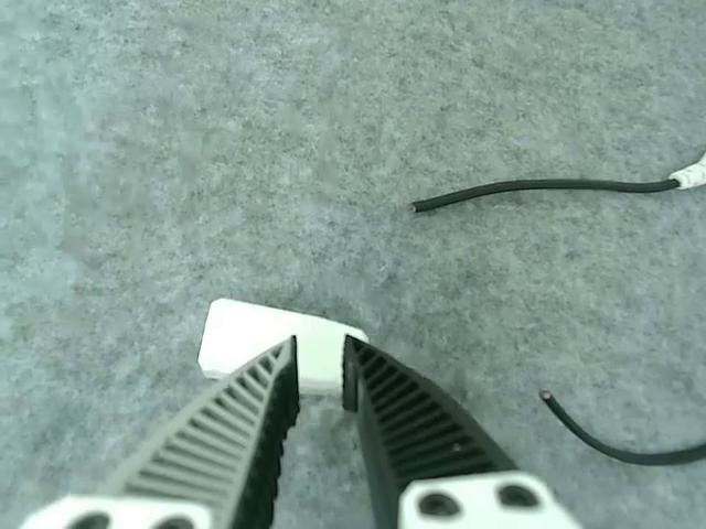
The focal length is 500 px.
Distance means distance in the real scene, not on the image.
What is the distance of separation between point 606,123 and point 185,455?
0.239 metres

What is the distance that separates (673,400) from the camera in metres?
0.196

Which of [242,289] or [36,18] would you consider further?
[36,18]

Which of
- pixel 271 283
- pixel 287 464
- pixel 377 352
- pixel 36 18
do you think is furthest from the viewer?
pixel 36 18

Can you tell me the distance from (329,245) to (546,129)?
0.121 meters

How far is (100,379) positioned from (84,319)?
22mm

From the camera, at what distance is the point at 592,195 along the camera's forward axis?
225 mm

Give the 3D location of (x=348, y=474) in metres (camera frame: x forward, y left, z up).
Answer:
(0.165, 0.001, -0.069)

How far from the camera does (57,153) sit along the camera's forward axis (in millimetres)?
187

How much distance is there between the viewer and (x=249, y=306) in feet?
0.489

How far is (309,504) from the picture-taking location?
0.526ft

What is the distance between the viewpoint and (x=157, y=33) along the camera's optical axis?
21.3 centimetres

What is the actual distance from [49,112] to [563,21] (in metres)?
0.246

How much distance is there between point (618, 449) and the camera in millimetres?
185

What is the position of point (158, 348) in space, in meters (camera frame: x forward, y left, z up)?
(0.169, 0.065, -0.028)

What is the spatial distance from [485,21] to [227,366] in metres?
0.212

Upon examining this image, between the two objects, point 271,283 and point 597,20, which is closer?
point 271,283

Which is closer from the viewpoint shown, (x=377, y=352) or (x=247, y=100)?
(x=377, y=352)

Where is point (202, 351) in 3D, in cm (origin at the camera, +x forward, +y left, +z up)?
(14.3, 4.3, -2.5)

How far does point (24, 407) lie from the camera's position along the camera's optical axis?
15.6 centimetres

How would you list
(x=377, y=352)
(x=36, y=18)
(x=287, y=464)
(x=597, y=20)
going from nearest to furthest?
1. (x=377, y=352)
2. (x=287, y=464)
3. (x=36, y=18)
4. (x=597, y=20)

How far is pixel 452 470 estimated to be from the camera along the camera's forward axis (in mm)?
82

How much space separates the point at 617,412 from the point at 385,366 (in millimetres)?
124
